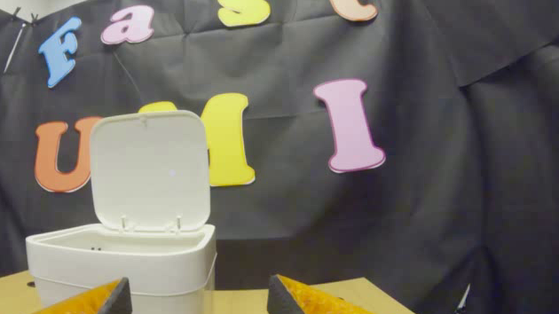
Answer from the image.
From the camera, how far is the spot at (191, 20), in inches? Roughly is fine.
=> Looks like 35 in.
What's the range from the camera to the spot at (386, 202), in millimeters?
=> 761 mm, roughly.
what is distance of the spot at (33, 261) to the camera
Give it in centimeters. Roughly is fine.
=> Approximately 19 cm.
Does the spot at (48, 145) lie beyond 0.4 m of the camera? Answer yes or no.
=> Yes
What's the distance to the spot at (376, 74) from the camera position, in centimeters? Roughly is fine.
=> Roughly 81 cm from the viewpoint.
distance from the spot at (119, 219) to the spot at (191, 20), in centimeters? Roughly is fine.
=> Roughly 84 cm in a straight line.
